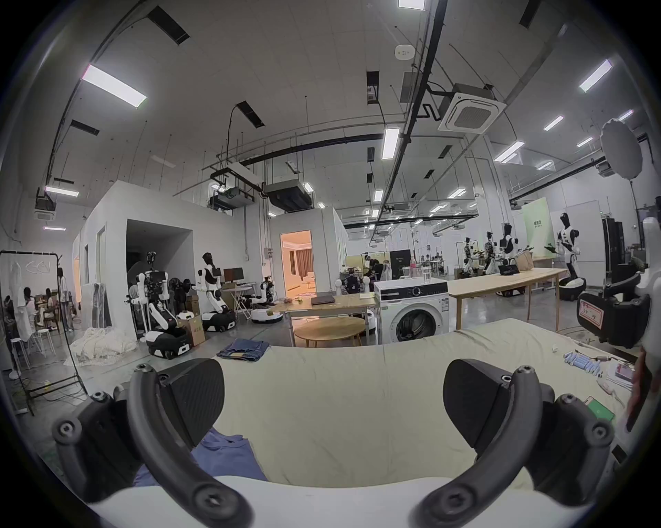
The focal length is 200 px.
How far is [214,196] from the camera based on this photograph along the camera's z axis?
5096 millimetres

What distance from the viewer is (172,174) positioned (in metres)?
5.332

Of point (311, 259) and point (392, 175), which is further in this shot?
point (311, 259)

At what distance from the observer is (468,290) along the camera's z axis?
1402 mm

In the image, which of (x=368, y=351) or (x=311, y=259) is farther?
(x=311, y=259)

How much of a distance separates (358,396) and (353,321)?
4.975 feet

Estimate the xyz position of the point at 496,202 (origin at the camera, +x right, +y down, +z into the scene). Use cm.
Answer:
(560.2, -210.3, 486.3)

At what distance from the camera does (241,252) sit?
6.163 m

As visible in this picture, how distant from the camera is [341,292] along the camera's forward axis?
10.013ft

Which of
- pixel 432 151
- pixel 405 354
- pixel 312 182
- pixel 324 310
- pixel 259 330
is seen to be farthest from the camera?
pixel 312 182

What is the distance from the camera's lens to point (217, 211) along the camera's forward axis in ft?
17.113

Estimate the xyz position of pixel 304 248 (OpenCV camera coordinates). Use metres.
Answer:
(-0.950, -0.610, 7.098)

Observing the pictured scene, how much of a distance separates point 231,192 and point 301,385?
575.9 cm

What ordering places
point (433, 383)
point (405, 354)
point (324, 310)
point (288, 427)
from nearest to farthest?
point (288, 427), point (433, 383), point (405, 354), point (324, 310)

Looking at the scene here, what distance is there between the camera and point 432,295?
1.440 meters

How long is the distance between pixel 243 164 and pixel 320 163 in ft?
13.279

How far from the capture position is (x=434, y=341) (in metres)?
0.981

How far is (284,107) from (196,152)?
11.369ft

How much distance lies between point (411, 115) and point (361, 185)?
6582mm

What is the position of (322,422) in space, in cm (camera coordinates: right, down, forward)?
(-2.6, 50.2, 49.2)

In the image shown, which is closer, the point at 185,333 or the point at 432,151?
the point at 185,333

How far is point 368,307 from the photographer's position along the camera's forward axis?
5.089ft

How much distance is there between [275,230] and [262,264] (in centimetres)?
140.9
